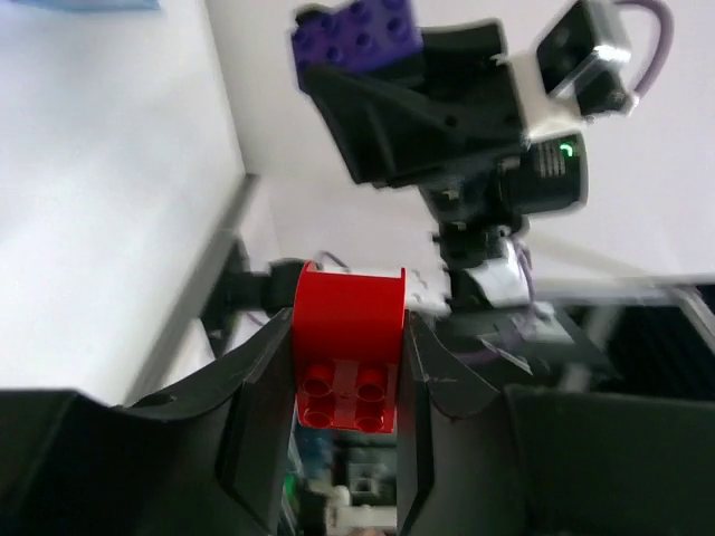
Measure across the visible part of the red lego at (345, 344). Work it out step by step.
Actual size ≈ 4.9 cm
Endpoints: (340, 428), (351, 274)
Apparent size = √((351 − 340)² + (428 − 274)²) = 154 px
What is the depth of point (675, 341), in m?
2.803
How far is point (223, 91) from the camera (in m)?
0.684
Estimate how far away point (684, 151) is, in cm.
77.1
